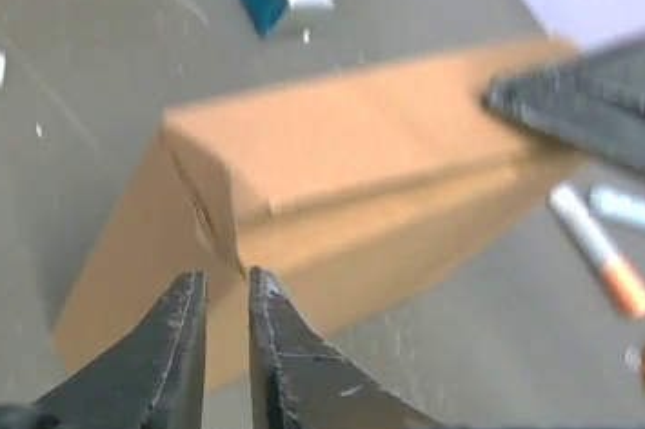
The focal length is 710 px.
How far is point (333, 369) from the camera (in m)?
0.092
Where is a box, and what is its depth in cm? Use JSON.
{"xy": [358, 184], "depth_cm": 23.8}
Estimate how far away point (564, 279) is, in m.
0.564
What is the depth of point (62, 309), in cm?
35.4
